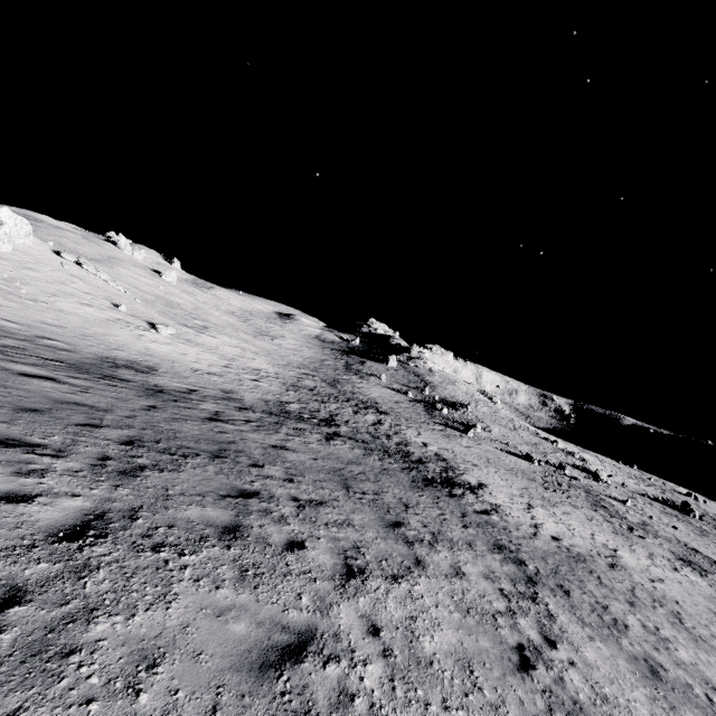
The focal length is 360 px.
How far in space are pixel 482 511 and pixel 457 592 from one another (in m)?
8.86

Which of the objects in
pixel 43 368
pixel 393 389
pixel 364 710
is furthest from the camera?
pixel 393 389

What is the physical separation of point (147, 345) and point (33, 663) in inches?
1056

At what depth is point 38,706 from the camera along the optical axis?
258 cm

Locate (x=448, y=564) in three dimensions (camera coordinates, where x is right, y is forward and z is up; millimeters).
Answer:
(2103, 8359, -4820)

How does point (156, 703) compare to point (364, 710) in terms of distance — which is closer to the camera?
point (156, 703)

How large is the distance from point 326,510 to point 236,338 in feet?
159

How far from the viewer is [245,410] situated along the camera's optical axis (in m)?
19.2

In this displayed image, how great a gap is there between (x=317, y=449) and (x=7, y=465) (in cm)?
1111

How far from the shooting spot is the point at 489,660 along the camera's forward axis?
5.38 meters

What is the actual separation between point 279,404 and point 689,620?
21.7m

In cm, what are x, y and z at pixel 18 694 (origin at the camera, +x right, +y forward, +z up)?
(-247, 260, -244)

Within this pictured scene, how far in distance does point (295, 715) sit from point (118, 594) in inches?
87.0

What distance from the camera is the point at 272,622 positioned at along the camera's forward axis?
4.32 meters

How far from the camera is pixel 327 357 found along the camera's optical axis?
7450 centimetres

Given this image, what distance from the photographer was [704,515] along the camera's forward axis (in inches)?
1996

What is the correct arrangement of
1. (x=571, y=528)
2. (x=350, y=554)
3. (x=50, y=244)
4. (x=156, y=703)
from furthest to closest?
(x=50, y=244), (x=571, y=528), (x=350, y=554), (x=156, y=703)

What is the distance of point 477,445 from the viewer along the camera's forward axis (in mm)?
38031

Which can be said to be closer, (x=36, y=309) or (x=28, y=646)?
(x=28, y=646)

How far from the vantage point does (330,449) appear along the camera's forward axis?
657 inches

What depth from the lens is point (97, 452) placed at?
23.5ft

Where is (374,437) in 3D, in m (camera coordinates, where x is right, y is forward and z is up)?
(1.13, 24.92, -5.57)

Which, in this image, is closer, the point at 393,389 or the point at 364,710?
the point at 364,710
